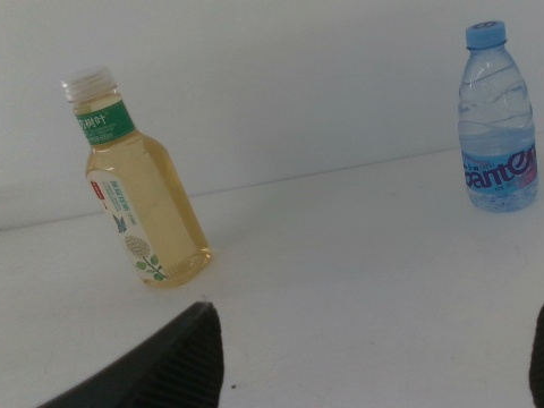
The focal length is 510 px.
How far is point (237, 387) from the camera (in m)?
0.350
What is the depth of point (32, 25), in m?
0.583
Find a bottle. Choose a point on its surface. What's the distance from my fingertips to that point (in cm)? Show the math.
Where the fingertips would meet: at (374, 345), depth: about 11.9 cm
Bottle: at (135, 181), depth: about 44.1 cm
Ahead = object depth - fingertip depth = 44.1 - 11.9 = 32.2 cm
Right of the fingertips: about -18.6 cm
Down from the fingertips: about -5.4 cm
Total distance = sqrt(ahead^2 + right^2 + down^2) = sqrt(32.2^2 + (-18.6)^2 + (-5.4)^2) = 37.6 cm
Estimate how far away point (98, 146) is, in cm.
43.6
